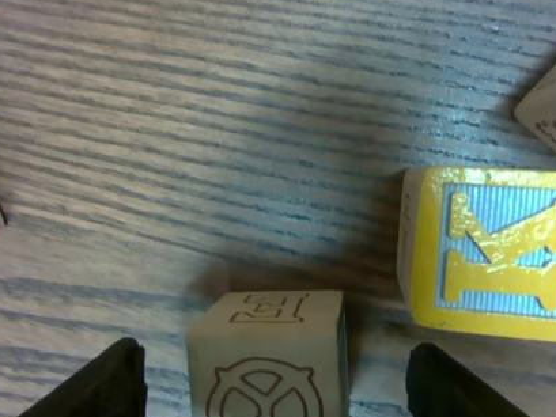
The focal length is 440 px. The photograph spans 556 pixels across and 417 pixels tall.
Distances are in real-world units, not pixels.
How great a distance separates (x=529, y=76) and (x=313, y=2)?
55 millimetres

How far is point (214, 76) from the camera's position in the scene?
0.377ft

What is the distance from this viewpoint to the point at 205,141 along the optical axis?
0.383ft

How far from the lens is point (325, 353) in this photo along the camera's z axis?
0.083 m

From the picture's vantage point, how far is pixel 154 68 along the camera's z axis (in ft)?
0.387

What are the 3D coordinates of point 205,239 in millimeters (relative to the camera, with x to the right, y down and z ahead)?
(-19, 8, 119)

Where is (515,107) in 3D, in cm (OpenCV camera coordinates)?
(5.6, -2.4, 10.1)

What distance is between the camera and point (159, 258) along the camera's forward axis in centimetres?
12.2

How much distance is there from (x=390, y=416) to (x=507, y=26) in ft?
0.328

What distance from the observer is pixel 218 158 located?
0.382 ft

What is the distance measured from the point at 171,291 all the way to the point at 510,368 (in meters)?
0.089

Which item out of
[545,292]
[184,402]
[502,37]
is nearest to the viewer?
[545,292]

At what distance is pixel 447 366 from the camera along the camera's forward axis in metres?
0.079

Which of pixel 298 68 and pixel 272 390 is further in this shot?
pixel 298 68

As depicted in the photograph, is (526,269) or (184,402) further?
(184,402)

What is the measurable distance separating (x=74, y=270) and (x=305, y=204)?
70 millimetres

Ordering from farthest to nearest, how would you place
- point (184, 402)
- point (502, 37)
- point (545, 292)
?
point (184, 402)
point (502, 37)
point (545, 292)

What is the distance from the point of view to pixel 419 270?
7.9 centimetres

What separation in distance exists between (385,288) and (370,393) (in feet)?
0.092

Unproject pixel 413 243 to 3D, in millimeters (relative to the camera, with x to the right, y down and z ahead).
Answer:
(25, 7, 81)

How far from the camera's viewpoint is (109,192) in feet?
0.404

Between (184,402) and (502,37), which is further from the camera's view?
(184,402)

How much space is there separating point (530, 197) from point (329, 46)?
0.060 m
